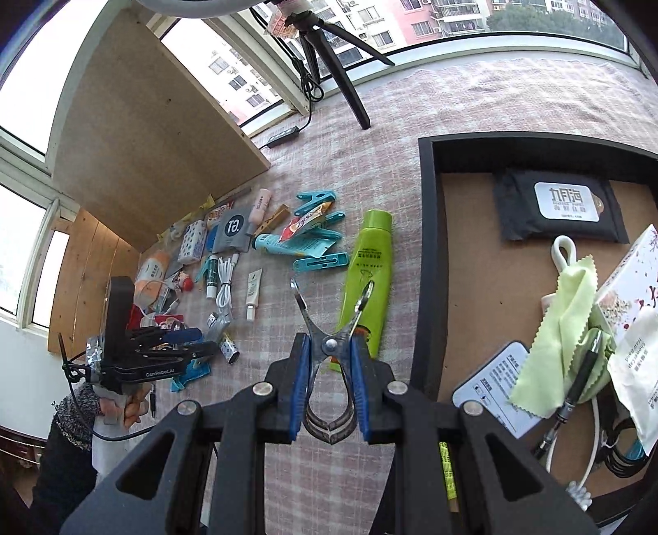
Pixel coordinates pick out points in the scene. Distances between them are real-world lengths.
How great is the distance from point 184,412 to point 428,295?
0.153 meters

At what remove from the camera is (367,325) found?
0.216m

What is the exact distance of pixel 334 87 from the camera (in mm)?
359

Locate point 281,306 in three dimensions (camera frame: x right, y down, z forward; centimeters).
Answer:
(-5.5, 3.6, 28.3)

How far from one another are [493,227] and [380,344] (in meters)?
0.147

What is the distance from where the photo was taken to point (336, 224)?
0.280m

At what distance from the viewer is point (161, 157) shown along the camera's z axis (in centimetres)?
34.6

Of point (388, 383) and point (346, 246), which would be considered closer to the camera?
point (388, 383)

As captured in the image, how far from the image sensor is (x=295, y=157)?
360mm

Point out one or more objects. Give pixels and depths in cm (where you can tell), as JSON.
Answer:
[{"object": "pen", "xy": [576, 383]}, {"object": "green cloth", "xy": [564, 329]}, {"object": "black tray", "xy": [428, 247], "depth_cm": 17.2}, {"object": "green tube", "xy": [366, 276]}, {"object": "tripod", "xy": [329, 62], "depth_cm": 23.6}, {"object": "black wipes pack", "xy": [564, 206]}]

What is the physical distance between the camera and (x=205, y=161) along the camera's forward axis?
36.4cm

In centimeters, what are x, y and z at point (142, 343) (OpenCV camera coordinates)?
(-24.2, 8.8, 25.2)

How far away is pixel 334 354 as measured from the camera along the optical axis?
115mm

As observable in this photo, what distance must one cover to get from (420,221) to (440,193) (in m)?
0.040

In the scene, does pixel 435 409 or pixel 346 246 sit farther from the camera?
pixel 346 246

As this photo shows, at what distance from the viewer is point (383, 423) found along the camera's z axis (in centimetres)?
6.7

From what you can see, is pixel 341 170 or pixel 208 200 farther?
pixel 208 200

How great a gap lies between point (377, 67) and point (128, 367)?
0.548 meters
